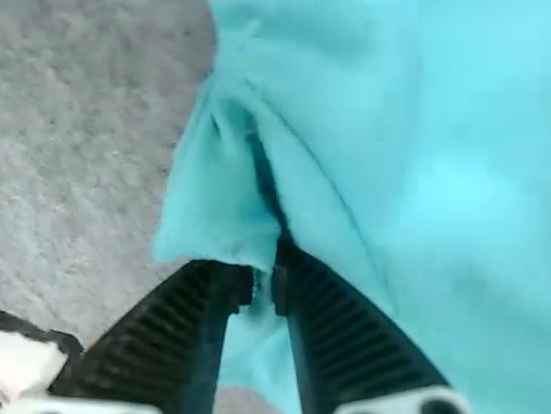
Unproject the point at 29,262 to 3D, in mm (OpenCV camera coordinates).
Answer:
(-89, 20, 183)

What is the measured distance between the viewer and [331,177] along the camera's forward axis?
12.4 centimetres

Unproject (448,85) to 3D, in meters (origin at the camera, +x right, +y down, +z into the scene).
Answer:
(0.038, -0.026, 0.105)

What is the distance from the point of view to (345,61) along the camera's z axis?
10.4 centimetres

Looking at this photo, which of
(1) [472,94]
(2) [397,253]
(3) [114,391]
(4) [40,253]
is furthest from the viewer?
(4) [40,253]

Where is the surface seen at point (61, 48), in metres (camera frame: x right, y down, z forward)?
(-0.053, -0.039, 0.122)

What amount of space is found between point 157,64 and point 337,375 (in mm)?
81

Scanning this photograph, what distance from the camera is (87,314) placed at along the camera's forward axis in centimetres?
19.6

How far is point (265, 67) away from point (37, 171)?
0.09m

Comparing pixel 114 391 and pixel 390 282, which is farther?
pixel 390 282

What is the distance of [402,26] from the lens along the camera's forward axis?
9.9 cm

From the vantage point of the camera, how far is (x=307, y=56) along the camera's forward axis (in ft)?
0.35

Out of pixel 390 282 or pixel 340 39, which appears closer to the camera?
pixel 340 39

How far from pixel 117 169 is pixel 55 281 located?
2.64 inches

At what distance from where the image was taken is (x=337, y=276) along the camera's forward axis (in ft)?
0.39

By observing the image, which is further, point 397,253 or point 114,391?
point 397,253

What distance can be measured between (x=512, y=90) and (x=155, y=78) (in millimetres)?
82

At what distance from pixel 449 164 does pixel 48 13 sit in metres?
0.10

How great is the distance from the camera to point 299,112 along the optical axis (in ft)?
0.38

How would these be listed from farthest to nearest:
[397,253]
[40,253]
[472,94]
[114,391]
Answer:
[40,253]
[397,253]
[472,94]
[114,391]

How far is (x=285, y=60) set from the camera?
0.11 meters

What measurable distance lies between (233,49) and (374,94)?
3.3 cm

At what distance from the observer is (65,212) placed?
161 millimetres
